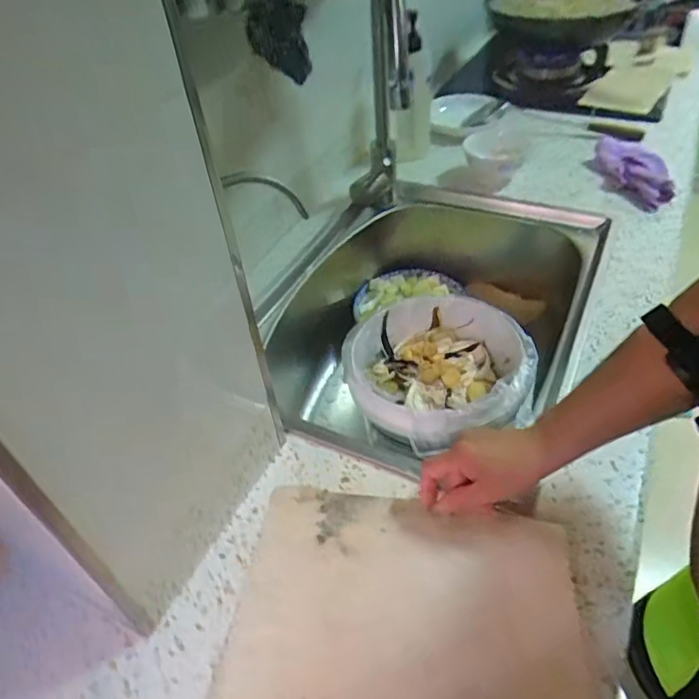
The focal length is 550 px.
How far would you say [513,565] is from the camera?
472mm

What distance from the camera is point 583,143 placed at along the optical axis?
973mm

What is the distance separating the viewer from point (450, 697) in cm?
41.8

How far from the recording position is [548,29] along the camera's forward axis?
1147 mm

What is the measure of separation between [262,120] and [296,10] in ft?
0.485

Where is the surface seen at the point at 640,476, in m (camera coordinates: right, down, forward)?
(0.281, 0.123, 0.535)

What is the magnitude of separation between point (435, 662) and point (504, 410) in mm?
272

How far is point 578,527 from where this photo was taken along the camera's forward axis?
500 millimetres

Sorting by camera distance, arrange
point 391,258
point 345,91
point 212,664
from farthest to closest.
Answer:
1. point 391,258
2. point 345,91
3. point 212,664

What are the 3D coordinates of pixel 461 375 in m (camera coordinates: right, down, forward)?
(0.138, 0.032, 0.682)

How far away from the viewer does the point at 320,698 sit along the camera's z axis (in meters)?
0.422

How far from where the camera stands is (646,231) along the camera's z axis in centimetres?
80.2

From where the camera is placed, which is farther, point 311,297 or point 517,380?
point 311,297

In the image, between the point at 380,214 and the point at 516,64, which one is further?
the point at 516,64

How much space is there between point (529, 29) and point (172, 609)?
4.028 feet

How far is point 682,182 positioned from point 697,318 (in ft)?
1.935

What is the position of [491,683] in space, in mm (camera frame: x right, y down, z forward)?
(108, 254, 421)

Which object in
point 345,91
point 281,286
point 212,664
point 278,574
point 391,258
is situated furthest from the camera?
point 391,258

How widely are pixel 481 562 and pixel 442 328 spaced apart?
33.7cm

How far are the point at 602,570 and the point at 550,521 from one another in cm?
5.5

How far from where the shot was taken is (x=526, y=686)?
16.45 inches

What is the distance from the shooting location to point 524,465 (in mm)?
475

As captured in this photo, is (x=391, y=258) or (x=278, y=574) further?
(x=391, y=258)
